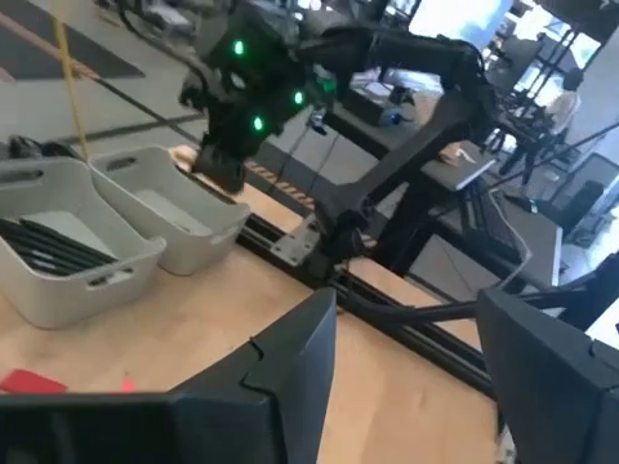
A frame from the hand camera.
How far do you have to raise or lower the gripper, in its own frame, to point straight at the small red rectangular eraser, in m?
0.199 down
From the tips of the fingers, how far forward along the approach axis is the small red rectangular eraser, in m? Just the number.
0.211
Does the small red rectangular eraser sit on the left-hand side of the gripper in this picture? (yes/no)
Yes.
